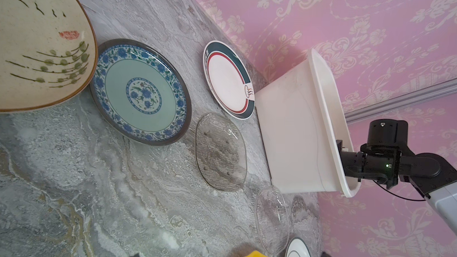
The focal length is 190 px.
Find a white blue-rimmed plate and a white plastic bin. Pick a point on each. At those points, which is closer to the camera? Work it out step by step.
White blue-rimmed plate: pixel (138, 86), depth ≈ 28.4 cm
White plastic bin: pixel (303, 124), depth ≈ 46.1 cm
Depths: 28.4 < 46.1
Closer: white blue-rimmed plate
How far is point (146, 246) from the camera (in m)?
0.249
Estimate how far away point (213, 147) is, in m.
0.382
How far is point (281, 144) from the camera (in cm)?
50.4
